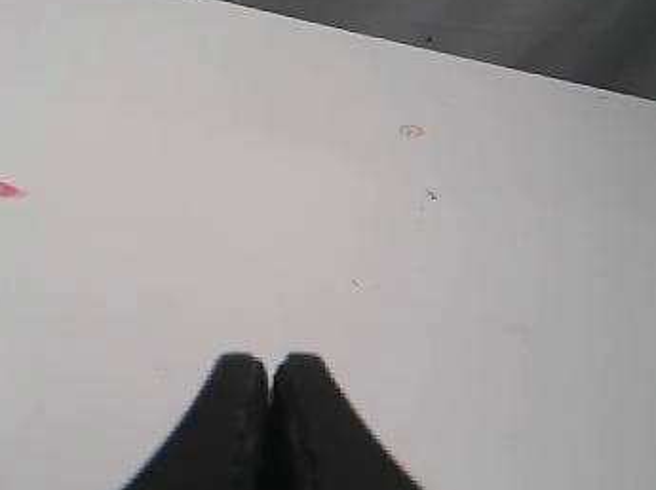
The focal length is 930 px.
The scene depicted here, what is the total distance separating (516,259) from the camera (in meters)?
0.483

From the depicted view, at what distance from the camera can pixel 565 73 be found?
3.241 ft

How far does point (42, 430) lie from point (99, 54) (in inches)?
11.96

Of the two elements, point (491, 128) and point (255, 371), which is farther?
point (491, 128)

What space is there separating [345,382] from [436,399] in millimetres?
38

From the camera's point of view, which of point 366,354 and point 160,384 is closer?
point 160,384

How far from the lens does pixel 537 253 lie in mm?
492

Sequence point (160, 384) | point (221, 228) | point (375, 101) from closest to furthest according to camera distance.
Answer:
point (160, 384), point (221, 228), point (375, 101)

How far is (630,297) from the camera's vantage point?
0.478 metres

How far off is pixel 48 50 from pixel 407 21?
1.625 ft

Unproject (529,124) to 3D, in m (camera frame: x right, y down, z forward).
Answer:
(0.130, -0.078, 0.616)

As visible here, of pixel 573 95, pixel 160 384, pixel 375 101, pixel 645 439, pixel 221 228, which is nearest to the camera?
pixel 160 384

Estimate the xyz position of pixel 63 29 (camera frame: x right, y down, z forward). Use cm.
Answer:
(-16.7, -13.6, 57.8)

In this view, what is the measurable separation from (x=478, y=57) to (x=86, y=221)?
0.646 m

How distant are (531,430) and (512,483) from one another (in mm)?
32

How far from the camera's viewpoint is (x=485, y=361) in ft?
1.349

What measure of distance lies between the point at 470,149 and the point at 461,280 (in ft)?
0.452

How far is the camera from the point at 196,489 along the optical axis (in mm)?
82

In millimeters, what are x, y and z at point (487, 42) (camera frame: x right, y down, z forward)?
(164, -209, 975)

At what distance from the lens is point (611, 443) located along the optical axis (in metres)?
0.390

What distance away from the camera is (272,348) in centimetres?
38.5

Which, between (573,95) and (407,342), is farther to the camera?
(573,95)

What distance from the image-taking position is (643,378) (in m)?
0.429
